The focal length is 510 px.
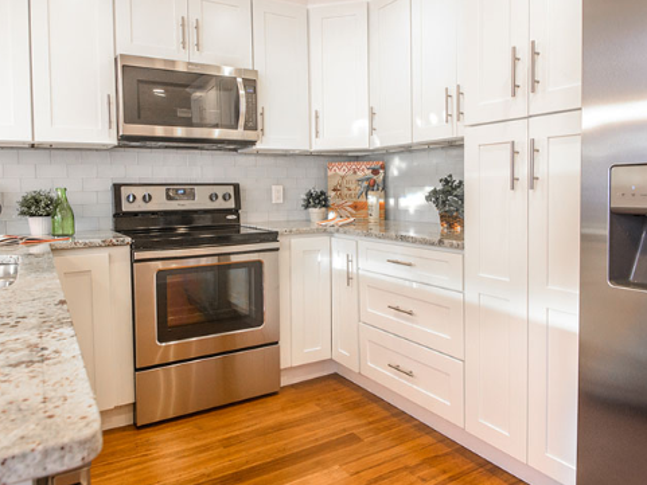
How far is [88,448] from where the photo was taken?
48cm

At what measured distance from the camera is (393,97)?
2789 mm

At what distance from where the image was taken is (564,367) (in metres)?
1.67

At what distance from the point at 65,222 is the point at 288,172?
1404mm

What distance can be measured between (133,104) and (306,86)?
1.04 meters

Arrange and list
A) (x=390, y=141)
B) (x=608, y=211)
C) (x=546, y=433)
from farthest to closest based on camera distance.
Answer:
1. (x=390, y=141)
2. (x=546, y=433)
3. (x=608, y=211)

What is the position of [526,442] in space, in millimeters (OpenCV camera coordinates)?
(737, 723, 1846)

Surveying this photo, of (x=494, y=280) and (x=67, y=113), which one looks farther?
(x=67, y=113)

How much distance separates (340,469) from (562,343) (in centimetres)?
102

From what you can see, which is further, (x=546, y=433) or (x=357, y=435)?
(x=357, y=435)

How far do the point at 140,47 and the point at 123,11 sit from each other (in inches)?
7.5

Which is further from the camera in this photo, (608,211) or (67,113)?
(67,113)

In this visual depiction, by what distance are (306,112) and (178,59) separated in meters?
0.80

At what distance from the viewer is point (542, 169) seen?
5.55 feet

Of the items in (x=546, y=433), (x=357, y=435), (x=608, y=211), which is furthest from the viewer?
(x=357, y=435)

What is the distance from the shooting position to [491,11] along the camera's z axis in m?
1.85

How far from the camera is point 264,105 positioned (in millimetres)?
2987

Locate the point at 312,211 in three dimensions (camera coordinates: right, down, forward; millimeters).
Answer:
(-67, -207, 3309)

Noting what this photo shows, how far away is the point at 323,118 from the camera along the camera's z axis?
3108 millimetres

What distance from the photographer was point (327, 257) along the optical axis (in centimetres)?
297

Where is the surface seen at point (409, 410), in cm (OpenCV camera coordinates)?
(44, 84, 258)

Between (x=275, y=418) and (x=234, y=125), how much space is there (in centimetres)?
157

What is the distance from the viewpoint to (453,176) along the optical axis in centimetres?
284
